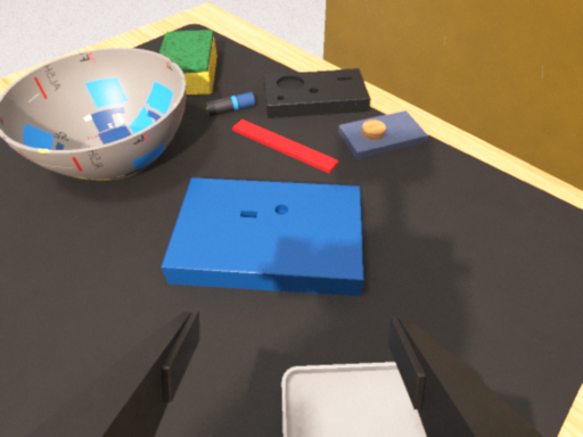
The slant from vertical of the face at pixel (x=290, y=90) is 79°.
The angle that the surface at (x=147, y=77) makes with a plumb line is 25°.
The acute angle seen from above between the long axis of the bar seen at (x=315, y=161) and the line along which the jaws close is 33°.
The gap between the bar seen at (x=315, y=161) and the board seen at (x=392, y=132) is 0.02 meters.
